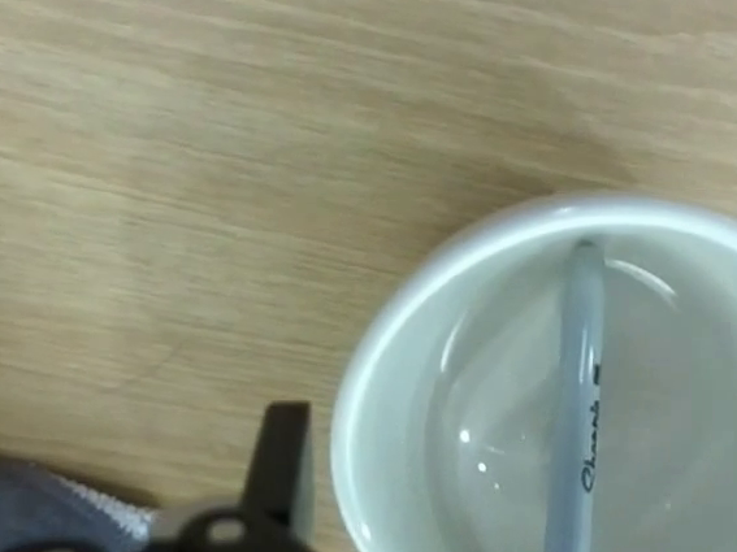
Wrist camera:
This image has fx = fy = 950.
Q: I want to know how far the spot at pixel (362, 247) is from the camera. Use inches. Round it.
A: About 11 inches.
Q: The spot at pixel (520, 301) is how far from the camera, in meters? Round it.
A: About 0.27 meters.
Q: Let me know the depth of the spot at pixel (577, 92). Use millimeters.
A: About 257 millimeters.
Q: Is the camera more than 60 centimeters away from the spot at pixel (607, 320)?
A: No.
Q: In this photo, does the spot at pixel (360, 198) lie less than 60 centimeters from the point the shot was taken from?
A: Yes.
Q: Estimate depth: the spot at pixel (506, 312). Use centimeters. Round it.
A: About 27 centimeters.
